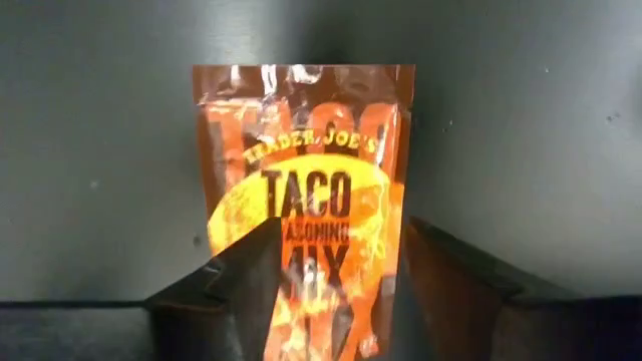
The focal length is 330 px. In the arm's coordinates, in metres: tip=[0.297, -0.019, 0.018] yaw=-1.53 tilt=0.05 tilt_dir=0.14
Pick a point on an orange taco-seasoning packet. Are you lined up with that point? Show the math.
Orange taco-seasoning packet: pixel (305, 191)
Spot straight below the gripper: (348, 226)
Gap right in the picture ≈ -0.015 m
Gap up in the picture ≈ 0.013 m
Picture right, in the arm's axes = (cos(yaw), sin(yaw)) = (cos(-1.53), sin(-1.53)) = (0.041, -0.999)
Picture up, in the arm's axes = (-sin(yaw), cos(yaw)) = (0.999, 0.041)
Move = gap right * picture right + gap up * picture up = -0.015 * (0.041, -0.999) + 0.013 * (0.999, 0.041) = (0.012, 0.016) m
Goal = tip + move = (0.297, -0.019) + (0.012, 0.016) = (0.309, -0.003) m
Length of the move = sqrt(0.012^2 + 0.016^2) = 0.02000 m
Lined up (within 0.02 m)? 0.02000 >= 0.02, so no
